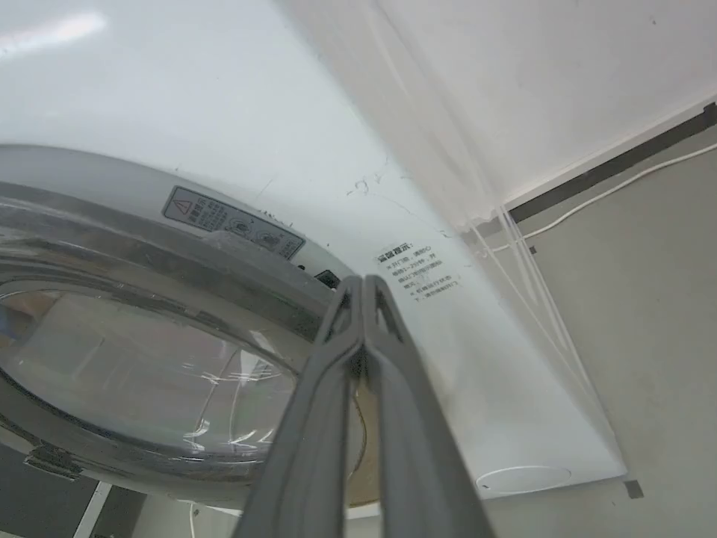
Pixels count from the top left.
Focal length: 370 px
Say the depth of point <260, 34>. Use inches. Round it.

5 inches

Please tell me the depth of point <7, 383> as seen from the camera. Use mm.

332 millimeters

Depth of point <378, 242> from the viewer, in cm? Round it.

19 centimeters

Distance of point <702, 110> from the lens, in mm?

617 millimeters

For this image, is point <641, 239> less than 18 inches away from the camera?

Nope

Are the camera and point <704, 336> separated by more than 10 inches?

Yep

